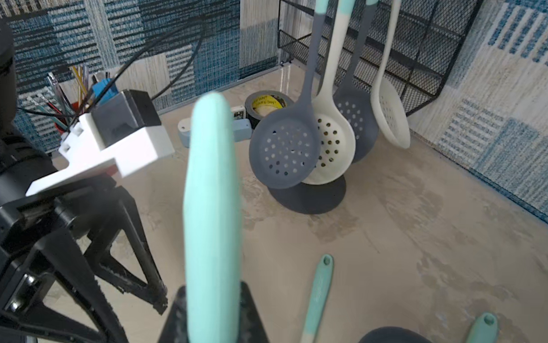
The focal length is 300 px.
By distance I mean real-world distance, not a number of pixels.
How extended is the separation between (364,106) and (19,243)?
1.452ft

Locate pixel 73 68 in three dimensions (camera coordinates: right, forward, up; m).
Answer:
(-0.405, 0.526, 0.193)

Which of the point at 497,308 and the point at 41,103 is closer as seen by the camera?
the point at 497,308

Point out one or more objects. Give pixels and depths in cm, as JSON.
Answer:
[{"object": "skimmer", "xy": [211, 195], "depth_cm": 6.7}]

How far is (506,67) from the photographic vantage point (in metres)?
0.543

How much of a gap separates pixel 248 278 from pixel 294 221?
11.9cm

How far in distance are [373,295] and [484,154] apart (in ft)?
1.114

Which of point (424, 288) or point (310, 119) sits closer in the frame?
point (310, 119)

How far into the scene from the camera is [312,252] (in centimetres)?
49.2

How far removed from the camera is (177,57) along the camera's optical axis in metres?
0.688

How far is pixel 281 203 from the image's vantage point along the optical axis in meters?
0.540

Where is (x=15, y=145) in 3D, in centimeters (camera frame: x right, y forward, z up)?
(-19.5, 19.3, 1.7)

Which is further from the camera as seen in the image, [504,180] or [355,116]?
[504,180]

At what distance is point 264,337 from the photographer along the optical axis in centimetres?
7.9

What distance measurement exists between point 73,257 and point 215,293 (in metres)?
0.147

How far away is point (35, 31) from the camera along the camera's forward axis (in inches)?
18.37

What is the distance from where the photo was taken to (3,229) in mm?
149

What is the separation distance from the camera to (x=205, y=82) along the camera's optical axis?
790mm
